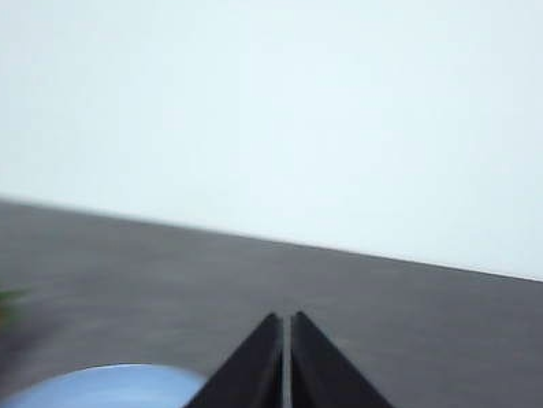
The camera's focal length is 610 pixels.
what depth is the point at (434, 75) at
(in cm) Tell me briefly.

The range from the camera to the point at (434, 75) is 69.2 centimetres.

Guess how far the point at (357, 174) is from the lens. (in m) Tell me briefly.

The depth of the point at (357, 174) is 0.760 metres.

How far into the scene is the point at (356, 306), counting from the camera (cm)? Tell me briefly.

In camera coordinates, the point at (356, 306) has a depth of 69.0 centimetres.

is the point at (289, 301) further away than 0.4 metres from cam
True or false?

True.

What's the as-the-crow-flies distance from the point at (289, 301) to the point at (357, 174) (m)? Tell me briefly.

The distance separating the point at (289, 301) and the point at (357, 174) is roughly 0.182 metres.

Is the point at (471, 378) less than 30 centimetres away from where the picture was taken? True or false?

False.

